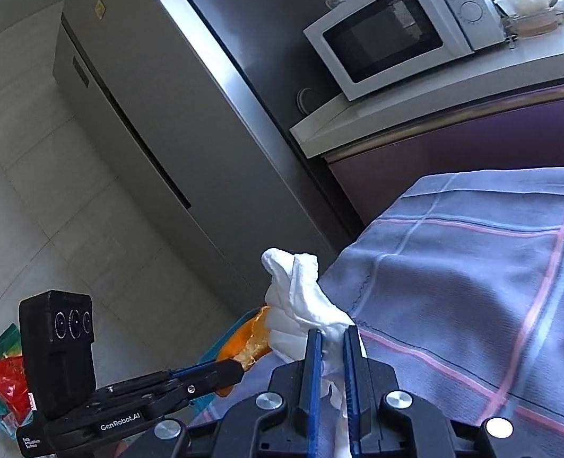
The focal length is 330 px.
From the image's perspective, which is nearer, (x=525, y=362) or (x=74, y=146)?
(x=525, y=362)

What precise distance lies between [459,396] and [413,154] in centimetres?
53.6

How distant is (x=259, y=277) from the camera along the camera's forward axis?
1.163 metres

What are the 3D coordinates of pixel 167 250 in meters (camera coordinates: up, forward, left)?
(-0.097, 1.523, 0.562)

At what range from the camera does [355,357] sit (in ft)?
0.316

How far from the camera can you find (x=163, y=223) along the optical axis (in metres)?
1.377

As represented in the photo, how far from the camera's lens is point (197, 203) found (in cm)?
107.1

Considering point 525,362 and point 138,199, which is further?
point 138,199

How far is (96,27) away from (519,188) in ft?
3.789

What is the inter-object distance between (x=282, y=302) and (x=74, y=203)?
4.867ft

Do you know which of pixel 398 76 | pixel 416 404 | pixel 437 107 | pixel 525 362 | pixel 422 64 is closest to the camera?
pixel 416 404

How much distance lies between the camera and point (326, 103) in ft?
2.866

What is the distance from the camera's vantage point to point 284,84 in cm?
79.1

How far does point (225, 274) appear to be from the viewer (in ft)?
4.377

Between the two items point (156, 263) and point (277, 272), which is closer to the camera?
point (277, 272)

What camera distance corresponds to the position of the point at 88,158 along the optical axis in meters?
1.328

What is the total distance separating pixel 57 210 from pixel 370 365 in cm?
154.8

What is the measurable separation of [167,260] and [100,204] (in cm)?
43.4

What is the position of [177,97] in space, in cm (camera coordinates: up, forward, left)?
(34.2, 77.2, 27.9)

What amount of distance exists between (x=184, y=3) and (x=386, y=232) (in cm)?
71.7

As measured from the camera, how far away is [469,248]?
259mm

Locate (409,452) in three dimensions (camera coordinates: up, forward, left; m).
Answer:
(-0.049, 0.055, -0.026)

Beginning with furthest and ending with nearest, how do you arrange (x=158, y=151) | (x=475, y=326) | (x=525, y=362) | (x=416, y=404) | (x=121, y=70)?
(x=158, y=151) → (x=121, y=70) → (x=475, y=326) → (x=525, y=362) → (x=416, y=404)
